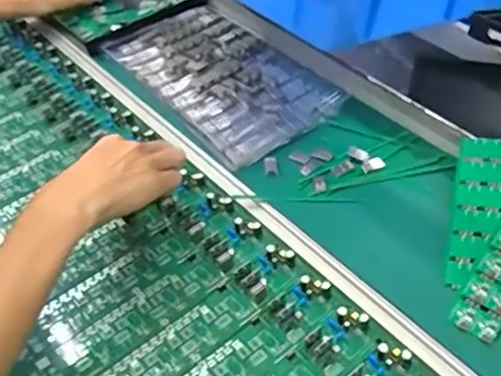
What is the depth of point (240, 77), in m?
0.76
